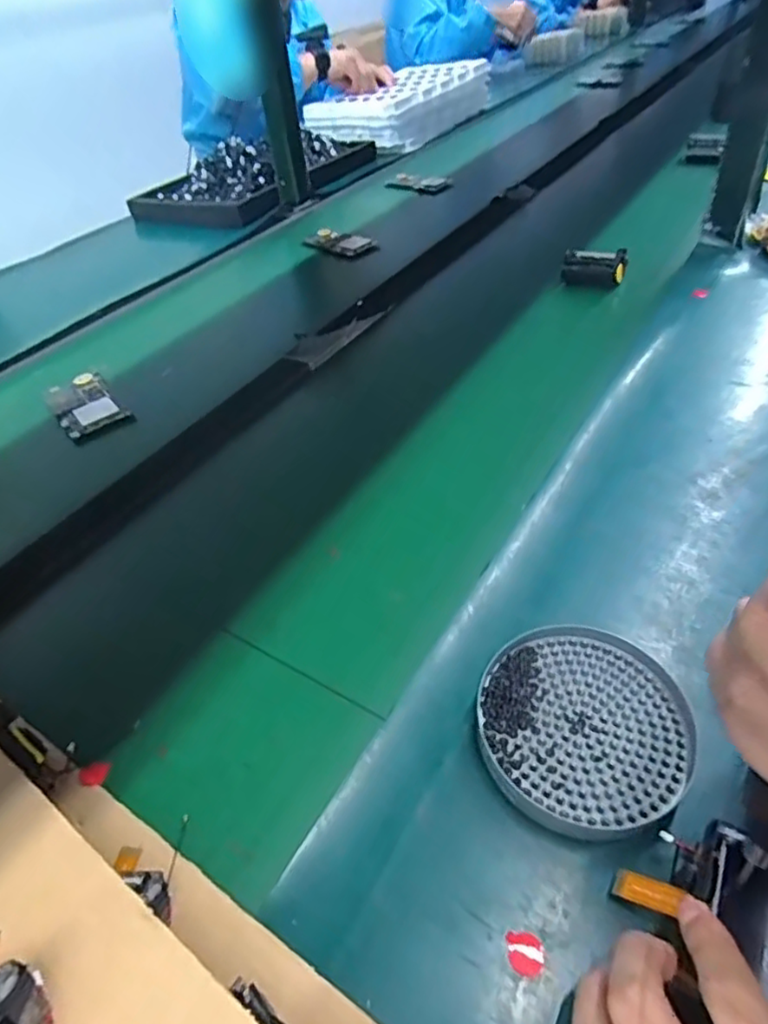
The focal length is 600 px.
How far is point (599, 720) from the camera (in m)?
0.33
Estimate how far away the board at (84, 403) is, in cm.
66.0
